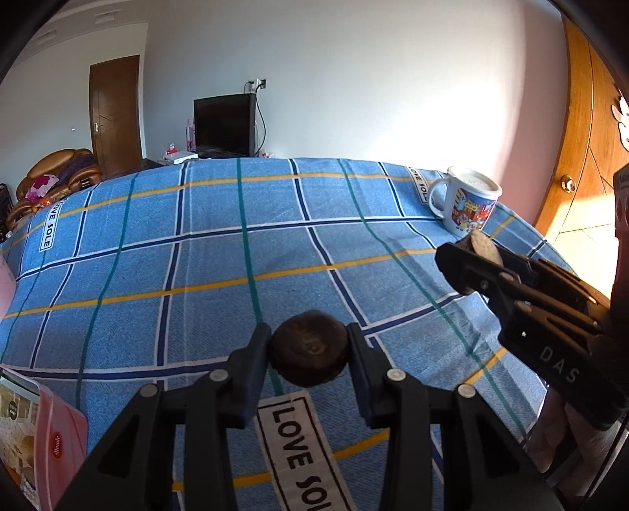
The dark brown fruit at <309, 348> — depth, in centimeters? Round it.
around 10 centimeters
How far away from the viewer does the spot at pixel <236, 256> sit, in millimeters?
around 236 millimeters
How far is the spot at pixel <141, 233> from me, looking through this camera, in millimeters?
around 235 millimeters
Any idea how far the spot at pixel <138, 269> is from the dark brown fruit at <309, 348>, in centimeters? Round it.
around 21 centimeters
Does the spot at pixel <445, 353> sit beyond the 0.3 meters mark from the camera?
no
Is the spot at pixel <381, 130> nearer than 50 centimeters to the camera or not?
no
